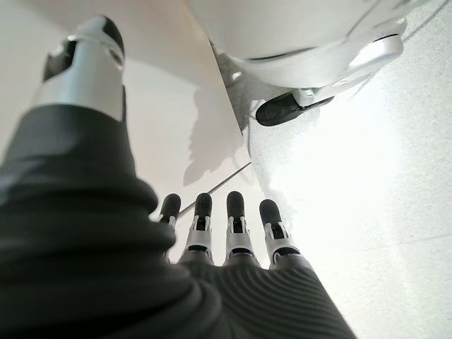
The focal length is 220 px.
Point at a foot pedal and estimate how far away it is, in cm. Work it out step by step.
Pixel: (282, 109)
Opposite edges: (288, 92), (298, 116)
Size in the image = √((298 - 288)² + (116 - 92)²) = 26 px
Actual size ≈ 6.2 cm
Depth = focal length × actual size / size in the image = 220 × 6.2 / 26 = 52.5 cm
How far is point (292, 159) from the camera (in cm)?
57.9
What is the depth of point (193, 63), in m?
0.365
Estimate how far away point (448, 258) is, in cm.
49.6
